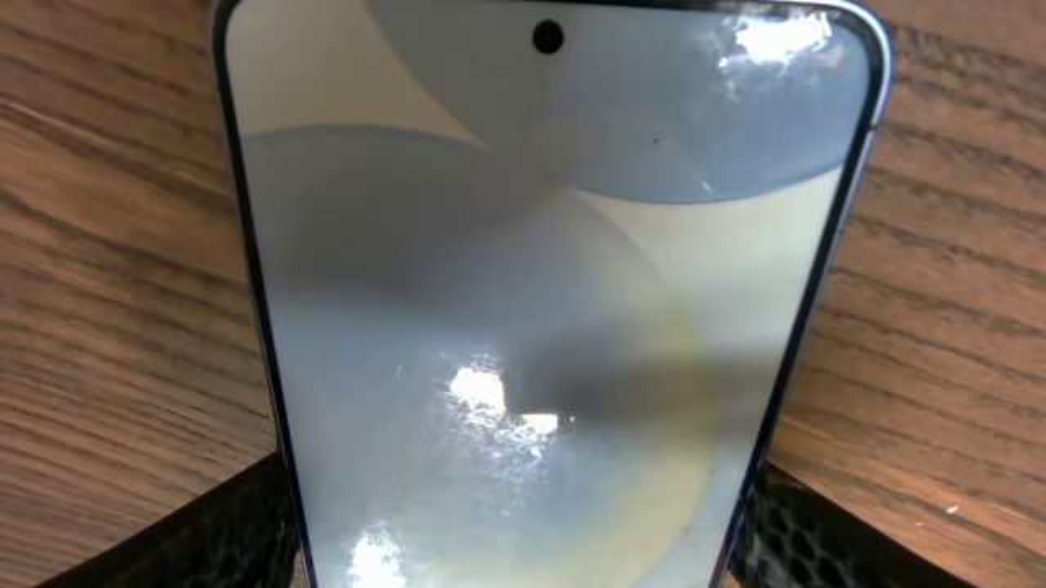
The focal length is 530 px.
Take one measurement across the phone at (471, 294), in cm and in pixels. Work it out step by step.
Real size ≈ 7.4 cm
Edge pixels: (254, 294), (816, 294)
Size in pixels = 816 − 254 = 562 px
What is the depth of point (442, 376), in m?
0.074
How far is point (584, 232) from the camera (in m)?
0.065
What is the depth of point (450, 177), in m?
0.062
